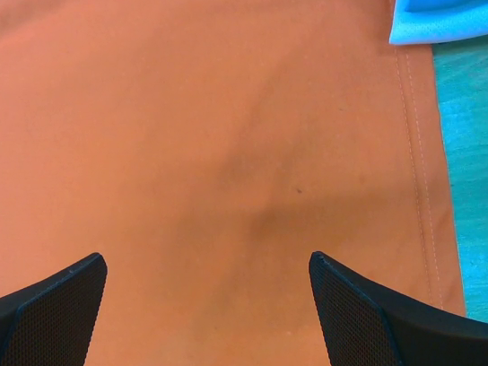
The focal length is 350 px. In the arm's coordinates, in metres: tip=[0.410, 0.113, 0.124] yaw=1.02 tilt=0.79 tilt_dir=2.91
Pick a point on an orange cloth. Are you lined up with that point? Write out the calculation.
Orange cloth: pixel (205, 141)
Spot straight below the gripper: (256, 223)
Gap right in the picture ≈ -0.036 m
Gap up in the picture ≈ 0.059 m
Picture right, in the arm's axes = (cos(yaw), sin(yaw)) = (cos(1.02), sin(1.02)) = (0.523, 0.852)
Picture up, in the arm's axes = (-sin(yaw), cos(yaw)) = (-0.852, 0.523)
Move = gap right × picture right + gap up × picture up = -0.036 × (0.523, 0.852) + 0.059 × (-0.852, 0.523) = (-0.069, 0.000) m
Target = tip + move = (0.410, 0.113) + (-0.069, 0.000) = (0.341, 0.113) m
Distance to move = √((-0.069)² + 0.000²) = 0.069 m
Lined up (within 0.02 m)? 0.069 ≥ 0.02, so no
